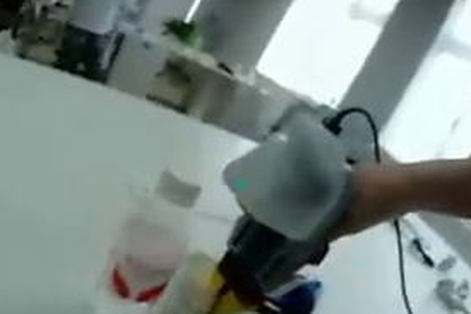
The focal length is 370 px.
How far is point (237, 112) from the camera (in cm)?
341.2
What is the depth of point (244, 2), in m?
5.073
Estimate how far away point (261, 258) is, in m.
0.295
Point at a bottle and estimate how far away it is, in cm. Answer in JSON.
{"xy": [148, 253], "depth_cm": 27.3}
